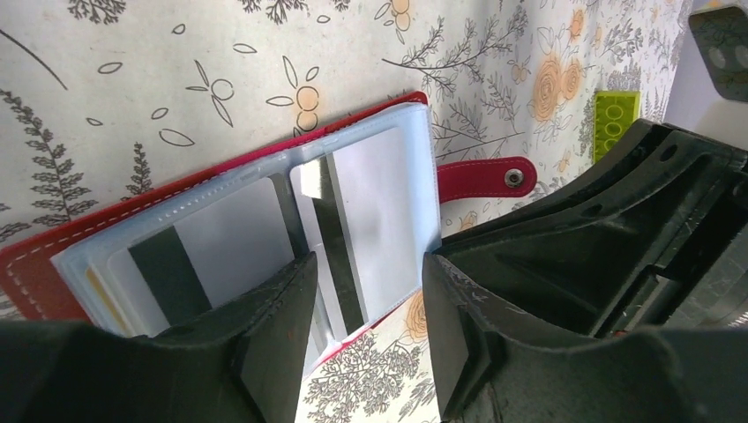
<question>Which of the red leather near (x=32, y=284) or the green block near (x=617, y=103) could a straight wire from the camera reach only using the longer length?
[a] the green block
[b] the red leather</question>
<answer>[a]</answer>
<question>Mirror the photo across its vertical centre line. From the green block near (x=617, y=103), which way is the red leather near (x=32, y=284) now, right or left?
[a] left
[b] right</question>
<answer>[b]</answer>
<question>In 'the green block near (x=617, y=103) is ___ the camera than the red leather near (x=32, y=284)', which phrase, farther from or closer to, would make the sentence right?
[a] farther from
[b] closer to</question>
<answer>[a]</answer>
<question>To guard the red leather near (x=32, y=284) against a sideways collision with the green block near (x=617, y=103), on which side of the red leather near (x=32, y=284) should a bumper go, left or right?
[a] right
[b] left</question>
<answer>[a]</answer>
